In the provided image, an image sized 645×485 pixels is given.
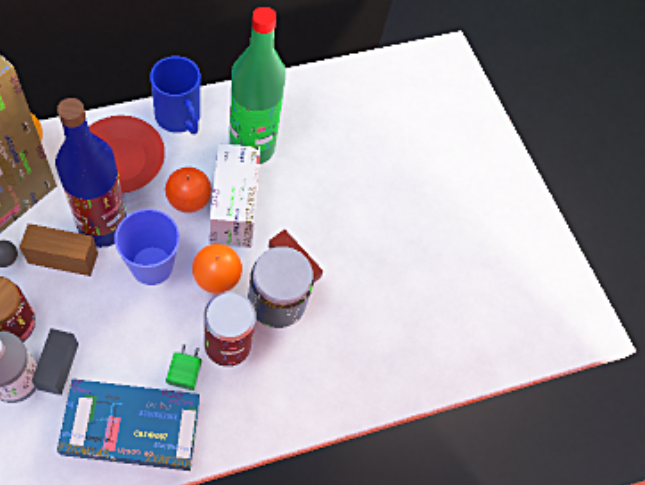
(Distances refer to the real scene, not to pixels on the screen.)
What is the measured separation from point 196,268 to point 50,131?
359 millimetres

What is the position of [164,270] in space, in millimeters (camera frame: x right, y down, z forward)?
(-218, 39, 1024)

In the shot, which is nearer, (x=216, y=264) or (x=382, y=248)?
(x=216, y=264)

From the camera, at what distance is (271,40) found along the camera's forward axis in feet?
3.139

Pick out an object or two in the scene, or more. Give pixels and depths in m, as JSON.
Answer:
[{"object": "bottle", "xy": [4, 366], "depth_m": 0.884}, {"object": "can", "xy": [228, 328], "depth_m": 0.935}, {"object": "charger", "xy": [184, 369], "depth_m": 1.004}, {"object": "block", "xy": [59, 250], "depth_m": 1.012}]

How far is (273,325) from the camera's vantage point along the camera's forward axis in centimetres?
105.8

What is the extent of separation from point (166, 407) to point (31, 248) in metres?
0.290

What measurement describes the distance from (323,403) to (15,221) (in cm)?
52.6

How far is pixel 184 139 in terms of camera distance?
118.5 cm

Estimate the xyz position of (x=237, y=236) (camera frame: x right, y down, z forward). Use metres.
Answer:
(-0.123, -0.009, 1.085)

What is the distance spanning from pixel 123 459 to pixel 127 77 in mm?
876

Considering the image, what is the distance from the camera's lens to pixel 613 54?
236.8 cm

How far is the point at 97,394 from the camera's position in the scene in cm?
96.3

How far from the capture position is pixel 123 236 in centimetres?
102.2

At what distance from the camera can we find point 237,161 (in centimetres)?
108.3

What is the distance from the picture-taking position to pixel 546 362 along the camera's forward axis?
1.108m
